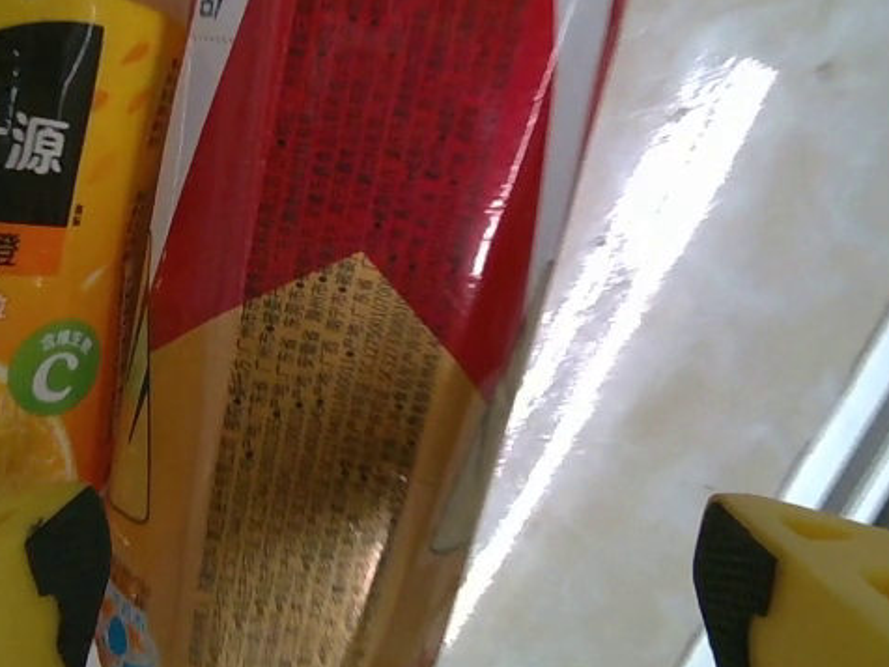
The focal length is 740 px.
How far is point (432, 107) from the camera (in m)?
0.10
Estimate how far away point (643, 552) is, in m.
0.18
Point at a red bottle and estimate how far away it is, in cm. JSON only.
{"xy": [374, 268], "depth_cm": 10.2}
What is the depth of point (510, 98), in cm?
10.2
